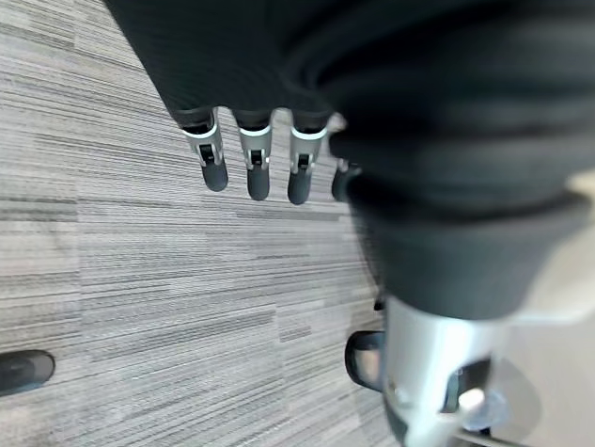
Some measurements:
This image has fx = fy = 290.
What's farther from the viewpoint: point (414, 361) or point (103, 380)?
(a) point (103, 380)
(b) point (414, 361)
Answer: a
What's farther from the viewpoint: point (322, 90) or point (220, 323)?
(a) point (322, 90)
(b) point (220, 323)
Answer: b
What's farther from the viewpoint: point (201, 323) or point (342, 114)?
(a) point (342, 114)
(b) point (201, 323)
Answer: b
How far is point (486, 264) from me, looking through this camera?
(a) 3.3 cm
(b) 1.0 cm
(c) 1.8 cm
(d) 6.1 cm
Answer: d
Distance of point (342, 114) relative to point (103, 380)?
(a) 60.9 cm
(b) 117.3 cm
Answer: a
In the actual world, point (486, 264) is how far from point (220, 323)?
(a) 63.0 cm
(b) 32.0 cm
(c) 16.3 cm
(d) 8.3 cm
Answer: a
